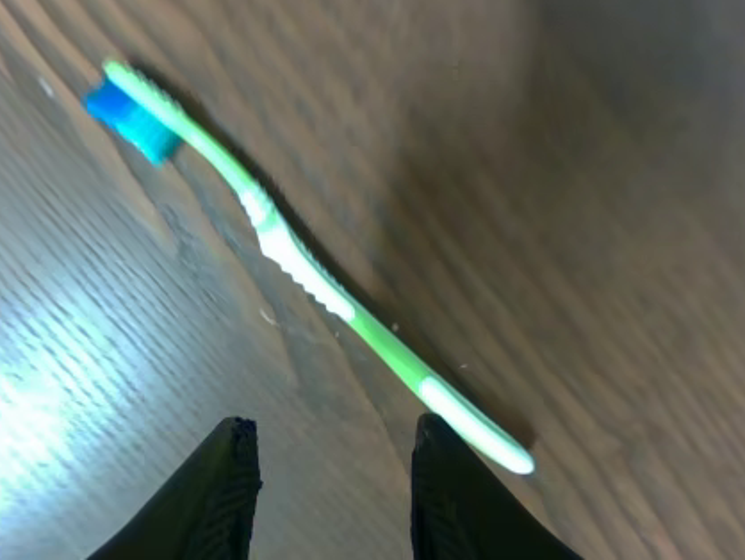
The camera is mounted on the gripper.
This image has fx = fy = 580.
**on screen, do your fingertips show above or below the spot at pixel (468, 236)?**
Below.

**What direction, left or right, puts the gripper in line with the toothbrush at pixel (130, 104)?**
Left.

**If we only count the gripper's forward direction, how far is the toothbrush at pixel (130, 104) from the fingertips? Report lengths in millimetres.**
Around 105 mm.

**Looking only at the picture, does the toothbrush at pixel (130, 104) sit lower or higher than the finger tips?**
Higher.

